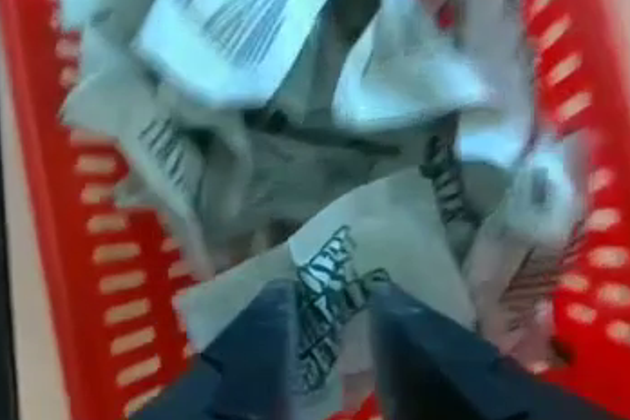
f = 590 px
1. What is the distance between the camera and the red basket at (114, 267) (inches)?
About 5.3 inches.
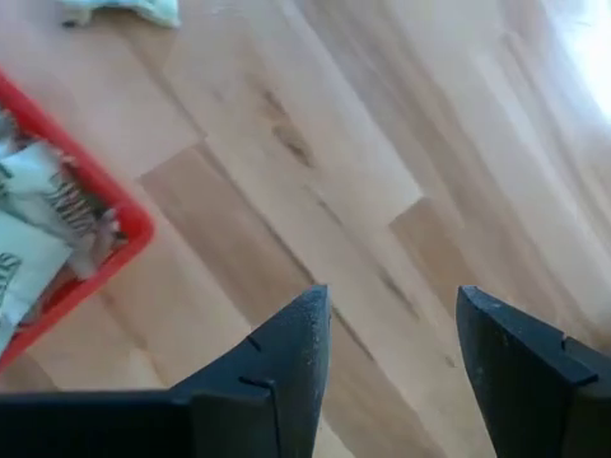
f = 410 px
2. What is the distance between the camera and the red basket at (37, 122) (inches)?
About 6.1 inches.
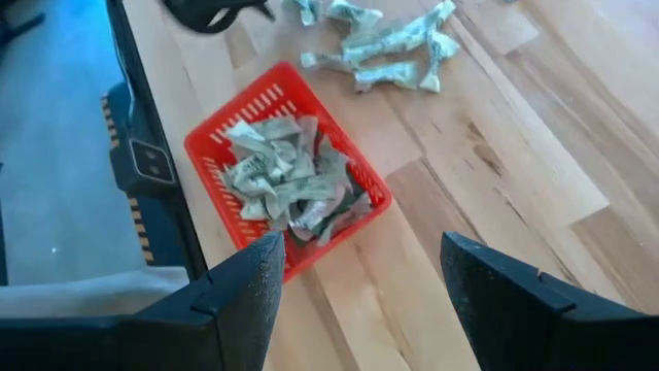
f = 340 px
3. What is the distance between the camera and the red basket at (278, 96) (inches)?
About 11.6 inches.
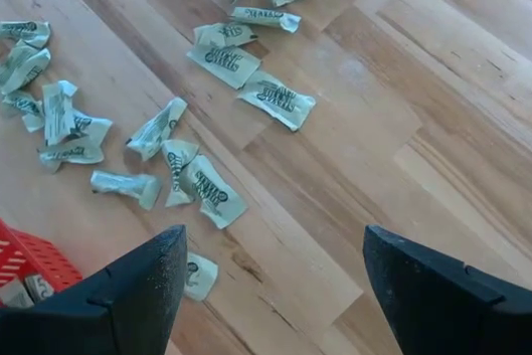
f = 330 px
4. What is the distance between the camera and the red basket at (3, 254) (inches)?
About 9.7 inches.
